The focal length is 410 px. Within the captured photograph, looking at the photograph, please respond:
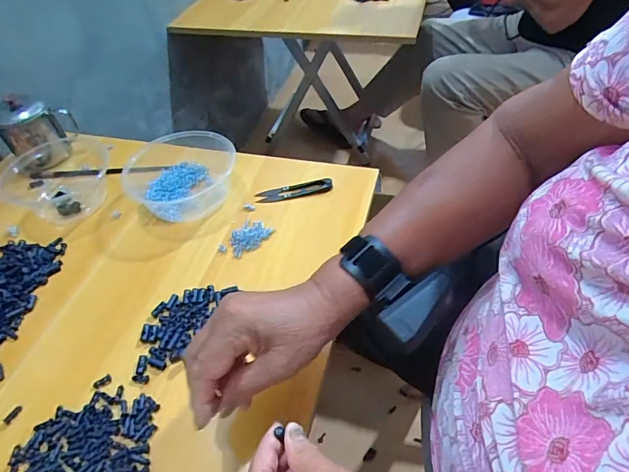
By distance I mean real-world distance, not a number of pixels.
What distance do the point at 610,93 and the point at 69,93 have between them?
0.863 meters

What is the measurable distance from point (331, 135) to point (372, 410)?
0.913 m

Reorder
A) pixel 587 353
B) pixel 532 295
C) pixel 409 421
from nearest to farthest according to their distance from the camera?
pixel 587 353 < pixel 532 295 < pixel 409 421

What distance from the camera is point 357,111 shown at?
139.6 cm

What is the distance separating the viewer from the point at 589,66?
25.8 cm

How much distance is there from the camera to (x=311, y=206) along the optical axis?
0.540 meters

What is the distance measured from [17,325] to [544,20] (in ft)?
3.334

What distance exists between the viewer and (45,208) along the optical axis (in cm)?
53.0

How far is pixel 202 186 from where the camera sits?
56.2cm

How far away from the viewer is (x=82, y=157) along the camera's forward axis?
0.622 metres

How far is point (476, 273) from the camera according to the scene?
0.507 meters

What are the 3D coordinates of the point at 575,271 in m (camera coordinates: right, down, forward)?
(0.139, 0.019, 0.222)

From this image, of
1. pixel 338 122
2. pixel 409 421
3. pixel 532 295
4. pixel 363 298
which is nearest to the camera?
pixel 532 295

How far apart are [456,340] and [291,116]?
44.74 inches

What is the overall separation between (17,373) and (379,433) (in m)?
0.631

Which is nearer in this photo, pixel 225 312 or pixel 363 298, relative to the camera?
pixel 225 312

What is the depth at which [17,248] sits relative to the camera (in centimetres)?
50.1

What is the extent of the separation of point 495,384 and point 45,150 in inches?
25.19

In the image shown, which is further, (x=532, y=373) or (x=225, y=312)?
(x=225, y=312)

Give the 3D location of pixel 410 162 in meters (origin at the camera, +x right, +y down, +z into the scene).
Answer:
(0.316, -0.243, 1.364)

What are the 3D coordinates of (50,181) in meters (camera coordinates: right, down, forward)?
(-0.386, -0.079, 0.593)

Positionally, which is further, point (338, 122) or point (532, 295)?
point (338, 122)

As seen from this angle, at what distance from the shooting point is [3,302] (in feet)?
1.453
